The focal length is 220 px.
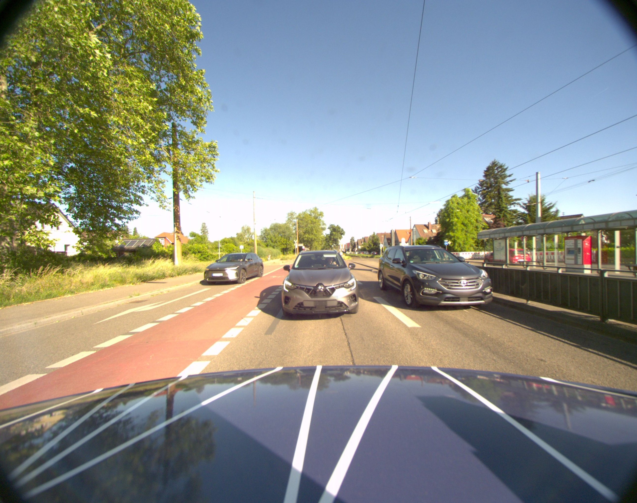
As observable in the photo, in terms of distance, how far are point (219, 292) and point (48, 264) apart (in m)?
8.11

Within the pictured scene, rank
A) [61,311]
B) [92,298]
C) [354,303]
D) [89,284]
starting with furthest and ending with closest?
1. [89,284]
2. [92,298]
3. [61,311]
4. [354,303]

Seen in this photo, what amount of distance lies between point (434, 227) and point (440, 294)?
75251mm

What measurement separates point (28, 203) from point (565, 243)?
933 inches

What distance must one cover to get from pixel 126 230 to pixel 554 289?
17807 mm

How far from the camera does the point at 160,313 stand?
6623 millimetres

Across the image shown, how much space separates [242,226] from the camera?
3010 inches

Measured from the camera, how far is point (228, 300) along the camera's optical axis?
812cm

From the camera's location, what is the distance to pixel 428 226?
71774mm

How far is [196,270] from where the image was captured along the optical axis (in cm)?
1586

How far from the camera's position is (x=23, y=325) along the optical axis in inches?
215

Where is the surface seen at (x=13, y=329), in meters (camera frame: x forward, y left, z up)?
(5.14, 7.04, -1.73)

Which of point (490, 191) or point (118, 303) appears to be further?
point (490, 191)

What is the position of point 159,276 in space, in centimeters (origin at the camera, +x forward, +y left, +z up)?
(1201, 859, -121)

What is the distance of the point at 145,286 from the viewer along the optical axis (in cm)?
1098

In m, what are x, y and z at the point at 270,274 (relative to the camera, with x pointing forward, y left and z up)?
(16.57, 3.61, -1.55)

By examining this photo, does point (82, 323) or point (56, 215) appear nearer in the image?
point (82, 323)

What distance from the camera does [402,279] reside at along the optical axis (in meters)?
6.23

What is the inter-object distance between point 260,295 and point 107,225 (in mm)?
11210

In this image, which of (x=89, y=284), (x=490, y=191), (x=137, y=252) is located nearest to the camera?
(x=89, y=284)

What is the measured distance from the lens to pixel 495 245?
18337mm

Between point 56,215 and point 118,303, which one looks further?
point 56,215

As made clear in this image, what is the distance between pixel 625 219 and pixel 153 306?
1913 cm
